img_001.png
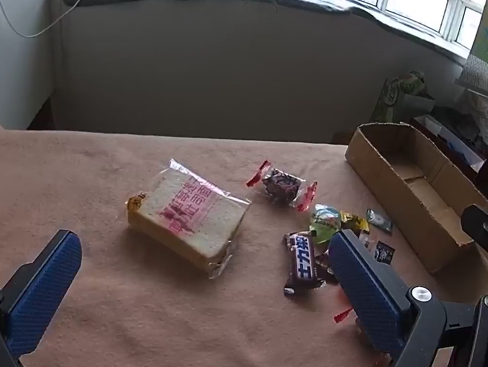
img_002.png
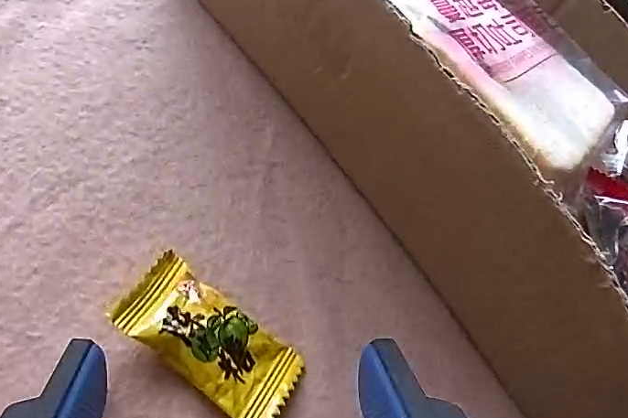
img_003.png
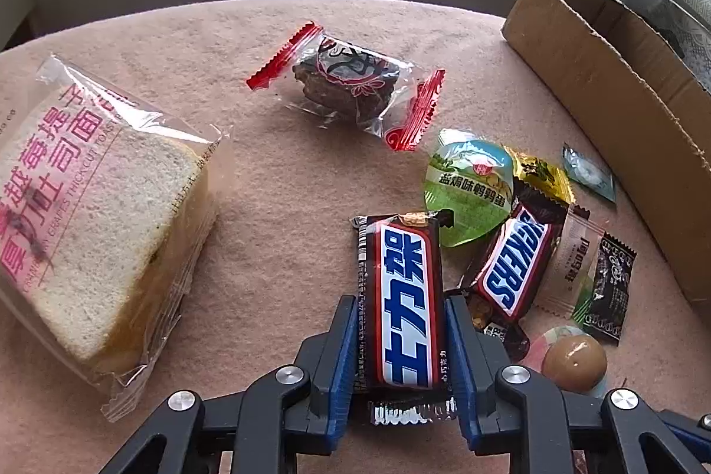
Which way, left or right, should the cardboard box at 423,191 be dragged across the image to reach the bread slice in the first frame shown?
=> Left.
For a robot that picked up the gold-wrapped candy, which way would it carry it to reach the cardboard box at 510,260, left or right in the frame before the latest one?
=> Right.
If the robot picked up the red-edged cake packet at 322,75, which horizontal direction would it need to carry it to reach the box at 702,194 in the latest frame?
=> Right.
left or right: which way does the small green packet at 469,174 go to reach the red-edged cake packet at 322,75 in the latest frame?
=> Left.
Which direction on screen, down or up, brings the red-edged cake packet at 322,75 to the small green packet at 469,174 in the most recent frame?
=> Down.
